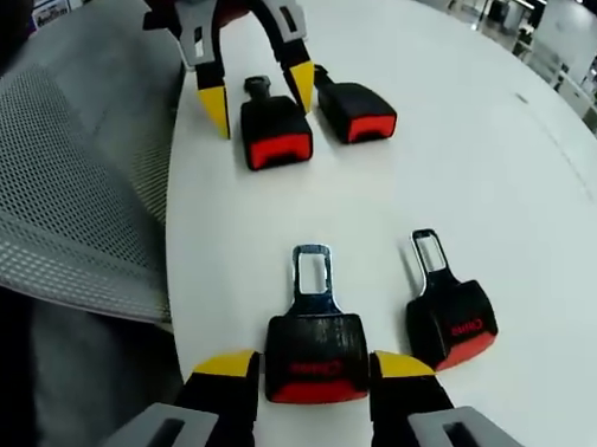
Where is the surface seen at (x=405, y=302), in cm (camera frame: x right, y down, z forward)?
(7.1, 5.2, 15.1)

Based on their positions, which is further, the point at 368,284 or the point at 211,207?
the point at 211,207

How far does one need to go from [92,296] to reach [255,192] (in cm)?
13.7

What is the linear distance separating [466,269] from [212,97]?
245mm

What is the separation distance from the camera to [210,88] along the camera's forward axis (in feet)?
0.581

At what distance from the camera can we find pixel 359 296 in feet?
0.503

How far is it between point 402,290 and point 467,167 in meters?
0.159

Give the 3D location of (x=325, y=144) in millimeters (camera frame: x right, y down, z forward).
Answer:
(24, -71, 217)

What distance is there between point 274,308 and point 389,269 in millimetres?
81

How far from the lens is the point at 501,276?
158mm

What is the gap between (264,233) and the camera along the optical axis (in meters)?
0.174

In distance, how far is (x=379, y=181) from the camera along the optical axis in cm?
19.8

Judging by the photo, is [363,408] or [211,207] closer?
[363,408]

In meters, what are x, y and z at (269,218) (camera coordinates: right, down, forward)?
(-0.021, -0.004, 0.180)

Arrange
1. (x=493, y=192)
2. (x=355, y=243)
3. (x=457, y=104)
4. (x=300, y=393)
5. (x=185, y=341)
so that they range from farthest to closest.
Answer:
(x=457, y=104)
(x=493, y=192)
(x=355, y=243)
(x=185, y=341)
(x=300, y=393)

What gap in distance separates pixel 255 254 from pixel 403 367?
115 mm

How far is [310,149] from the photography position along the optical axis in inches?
7.51

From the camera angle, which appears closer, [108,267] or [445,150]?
[108,267]

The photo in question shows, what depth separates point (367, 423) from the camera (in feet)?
0.370

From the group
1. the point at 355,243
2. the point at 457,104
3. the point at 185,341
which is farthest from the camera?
the point at 457,104

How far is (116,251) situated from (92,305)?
0.047 meters

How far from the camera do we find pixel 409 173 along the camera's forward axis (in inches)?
8.05

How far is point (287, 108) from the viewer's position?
0.196 meters
